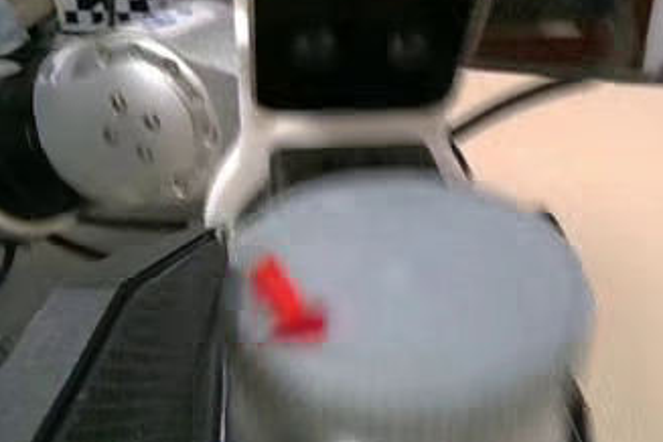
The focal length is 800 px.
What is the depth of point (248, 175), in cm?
16.3
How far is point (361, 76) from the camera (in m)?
0.152
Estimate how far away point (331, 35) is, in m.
0.142
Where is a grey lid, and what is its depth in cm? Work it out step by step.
Location: (455, 297)
Opposite edges: (240, 313), (582, 275)
Span in pixels = √((582 − 240)² + (313 − 275)²) = 344 px
Actual span ≈ 4.3 cm
Depth = focal length × actual span ÷ span in pixels = 800 × 4.3 ÷ 344 = 10.0 cm
